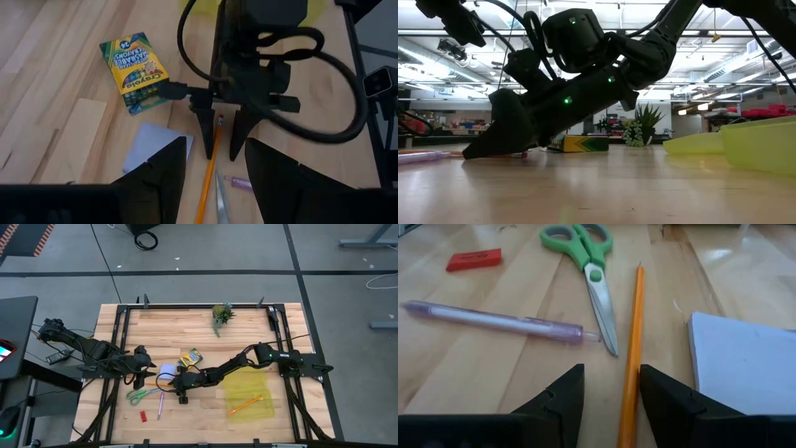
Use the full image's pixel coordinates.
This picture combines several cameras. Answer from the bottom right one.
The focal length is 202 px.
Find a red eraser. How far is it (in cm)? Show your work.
Pixel: (474, 259)
Opposite edges: (447, 263), (501, 256)
Span in pixels = √((501 - 447)² + (263 - 256)²) = 54 px
Physical span ≈ 4.9 cm
Distance = focal length × physical span / span in pixels = 202 × 4.9 / 54 = 18.3 cm
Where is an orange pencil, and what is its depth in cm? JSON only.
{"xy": [634, 330], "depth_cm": 13.4}
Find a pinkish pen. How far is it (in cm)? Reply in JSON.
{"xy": [491, 320], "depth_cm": 13.7}
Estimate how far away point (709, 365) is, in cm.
11.3
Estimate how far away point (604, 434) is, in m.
0.093
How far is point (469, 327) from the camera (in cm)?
13.8
